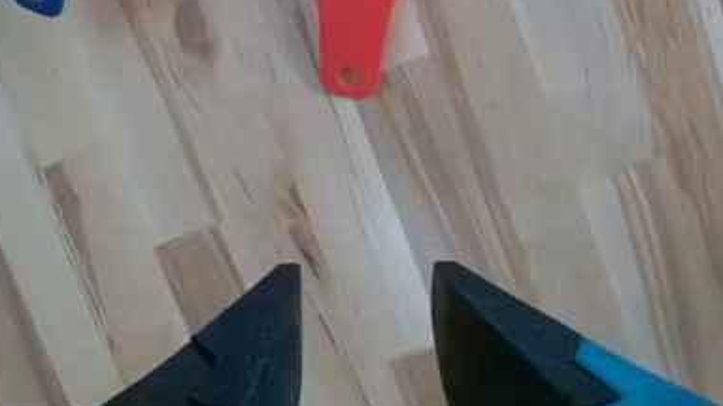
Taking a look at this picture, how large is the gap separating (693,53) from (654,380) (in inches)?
10.94

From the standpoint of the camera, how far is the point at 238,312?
8.2 cm

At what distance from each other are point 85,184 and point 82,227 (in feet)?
0.083

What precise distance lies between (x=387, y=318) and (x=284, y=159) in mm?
101

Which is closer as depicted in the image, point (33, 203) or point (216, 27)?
point (216, 27)

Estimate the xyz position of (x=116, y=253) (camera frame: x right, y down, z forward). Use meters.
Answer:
(-0.139, 0.029, 0.337)

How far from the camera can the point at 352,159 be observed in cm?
31.9

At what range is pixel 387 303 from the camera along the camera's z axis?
0.330 m

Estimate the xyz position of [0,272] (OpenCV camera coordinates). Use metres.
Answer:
(-0.212, 0.041, 0.344)

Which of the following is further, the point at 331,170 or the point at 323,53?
the point at 331,170

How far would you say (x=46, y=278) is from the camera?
1.124ft

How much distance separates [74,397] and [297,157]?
198 millimetres

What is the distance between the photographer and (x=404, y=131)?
12.40 inches

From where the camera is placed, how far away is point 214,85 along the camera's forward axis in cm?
31.8

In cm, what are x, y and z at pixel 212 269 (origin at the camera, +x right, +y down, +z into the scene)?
(-8.3, 3.6, 33.4)

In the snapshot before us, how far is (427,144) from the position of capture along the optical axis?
1.033 ft

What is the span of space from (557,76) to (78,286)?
0.930 feet

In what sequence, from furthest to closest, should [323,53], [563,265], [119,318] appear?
[119,318] → [563,265] → [323,53]

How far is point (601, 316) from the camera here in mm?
323

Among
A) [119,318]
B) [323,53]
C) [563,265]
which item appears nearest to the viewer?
[323,53]

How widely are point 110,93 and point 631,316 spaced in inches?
11.70

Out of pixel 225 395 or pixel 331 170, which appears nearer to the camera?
pixel 225 395

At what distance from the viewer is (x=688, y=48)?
0.299 m
